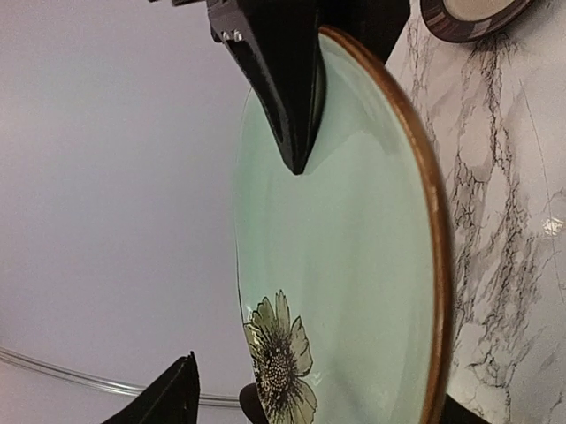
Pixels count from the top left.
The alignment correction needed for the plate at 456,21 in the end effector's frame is 18.3 cm right and 18.2 cm up.
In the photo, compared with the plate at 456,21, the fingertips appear lower.
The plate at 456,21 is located 35.8 cm from the end effector's fingertips.
